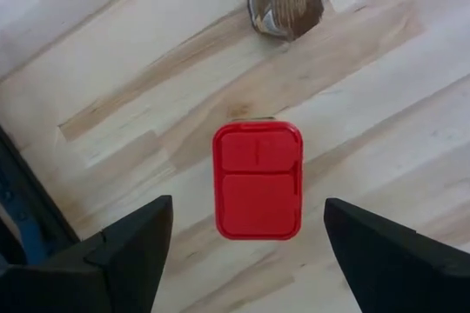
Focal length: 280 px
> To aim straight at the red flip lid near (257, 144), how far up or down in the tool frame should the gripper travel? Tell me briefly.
1.1 centimeters up in the tool frame.
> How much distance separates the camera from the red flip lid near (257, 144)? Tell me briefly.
I'd say 15.3 centimeters.
